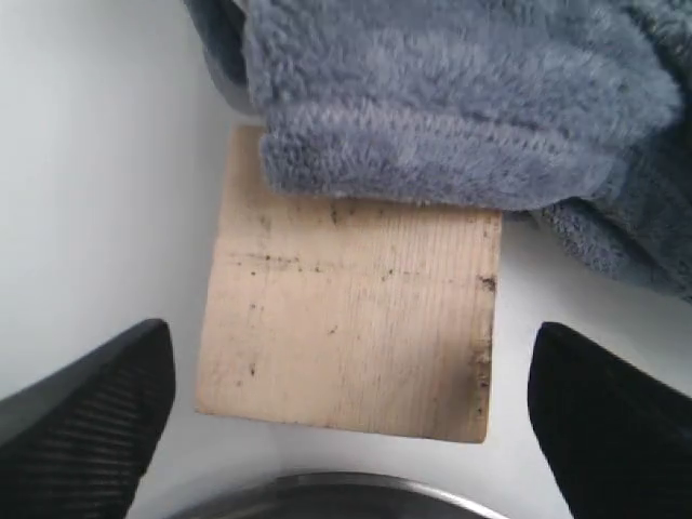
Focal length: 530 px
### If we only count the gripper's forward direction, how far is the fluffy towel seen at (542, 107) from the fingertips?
2.8 centimetres

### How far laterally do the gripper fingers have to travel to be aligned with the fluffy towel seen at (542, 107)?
Right: 4.5 centimetres

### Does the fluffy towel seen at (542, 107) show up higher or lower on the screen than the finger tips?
Higher

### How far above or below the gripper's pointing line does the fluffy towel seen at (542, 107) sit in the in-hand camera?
Up: 5.8 centimetres

